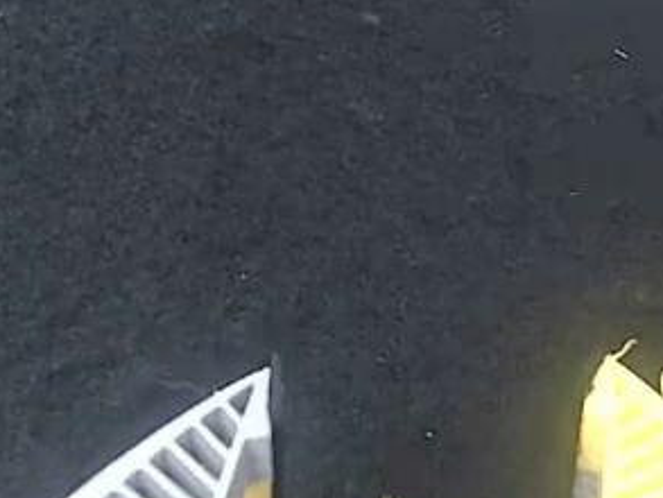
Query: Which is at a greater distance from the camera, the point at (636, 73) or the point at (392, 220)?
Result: the point at (636, 73)
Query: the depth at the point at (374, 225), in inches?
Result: 8.5 inches
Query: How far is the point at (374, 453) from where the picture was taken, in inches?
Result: 7.6 inches
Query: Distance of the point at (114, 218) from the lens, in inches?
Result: 8.2 inches
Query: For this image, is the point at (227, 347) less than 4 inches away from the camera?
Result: no
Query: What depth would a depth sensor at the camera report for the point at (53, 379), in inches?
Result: 7.5 inches
